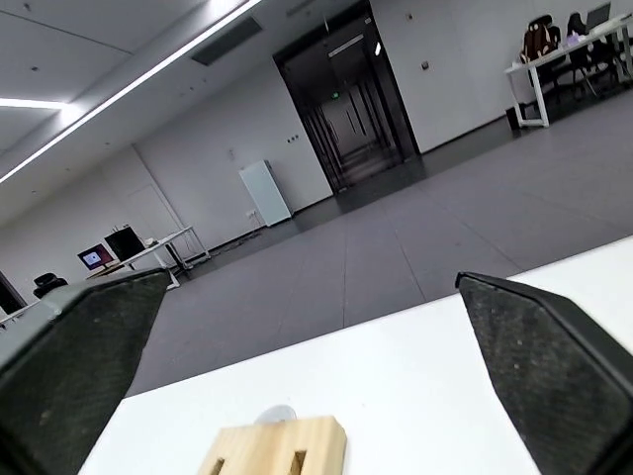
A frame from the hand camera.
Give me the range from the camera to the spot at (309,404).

331 mm

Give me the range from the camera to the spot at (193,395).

445 mm

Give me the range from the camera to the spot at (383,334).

377 mm

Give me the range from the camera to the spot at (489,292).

80 mm

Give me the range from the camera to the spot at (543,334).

61 mm

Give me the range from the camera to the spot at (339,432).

274 mm

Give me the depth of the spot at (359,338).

392 mm

